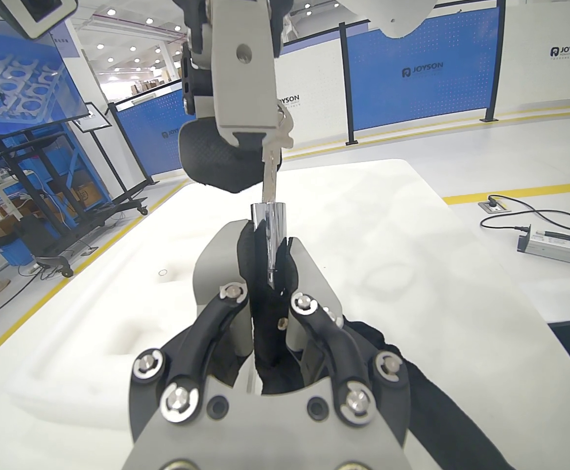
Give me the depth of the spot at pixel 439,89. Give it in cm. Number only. 245.5
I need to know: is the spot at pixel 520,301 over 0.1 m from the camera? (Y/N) Y
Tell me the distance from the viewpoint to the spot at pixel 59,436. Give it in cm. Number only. 15.7
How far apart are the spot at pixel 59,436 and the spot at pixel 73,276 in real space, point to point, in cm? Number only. 202.4
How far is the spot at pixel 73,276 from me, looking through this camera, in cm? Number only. 160.2
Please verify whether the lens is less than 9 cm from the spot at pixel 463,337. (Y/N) N
